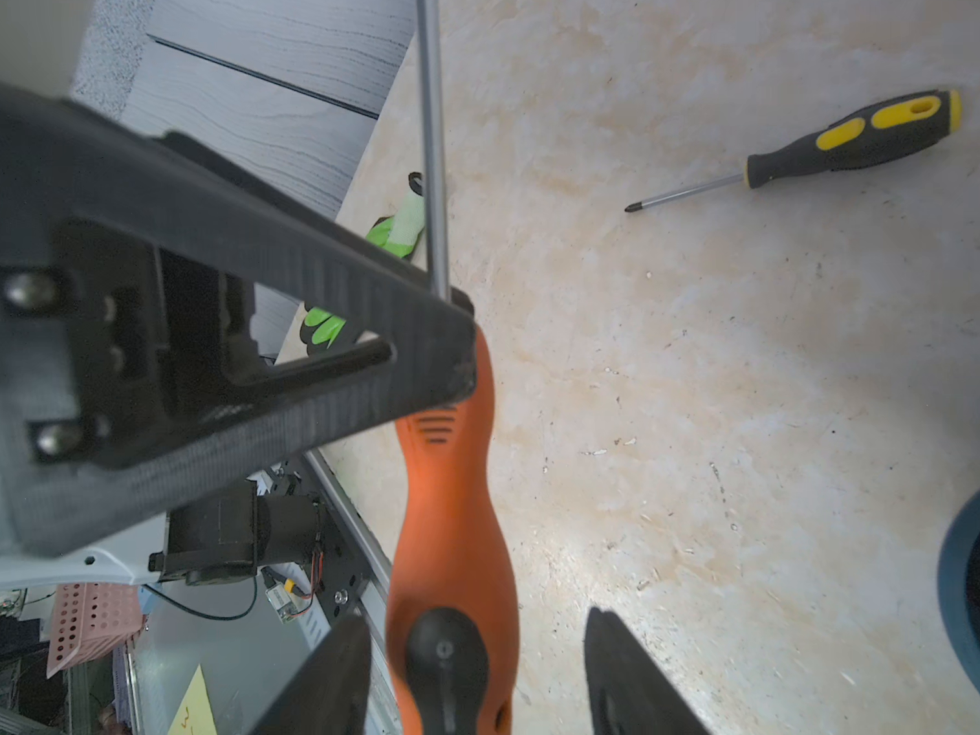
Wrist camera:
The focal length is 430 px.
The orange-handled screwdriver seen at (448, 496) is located 1 in from the end effector's fingertips.
